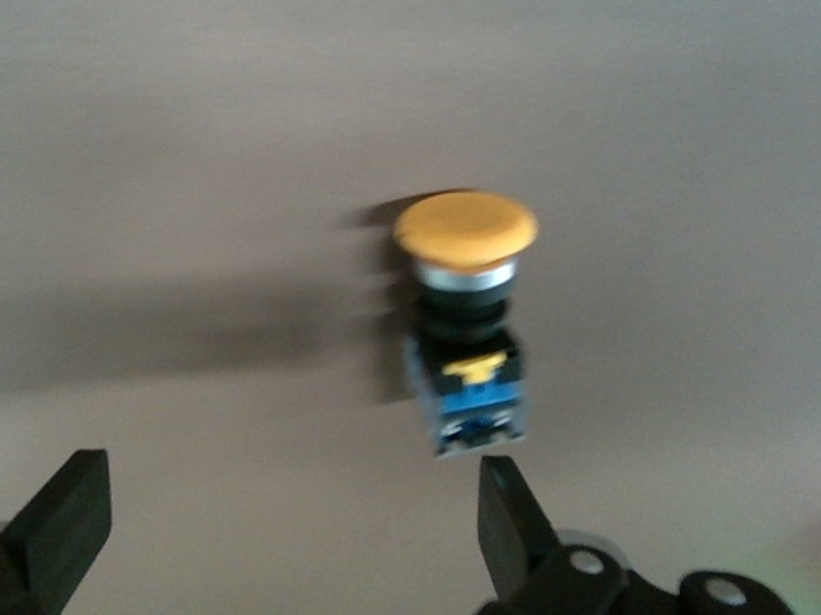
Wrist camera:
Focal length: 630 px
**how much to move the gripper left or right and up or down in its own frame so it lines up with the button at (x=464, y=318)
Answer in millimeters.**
It's 49 millimeters right and 40 millimeters up in the gripper's frame.

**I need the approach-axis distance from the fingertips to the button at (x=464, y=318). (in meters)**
About 0.027 meters along the axis.

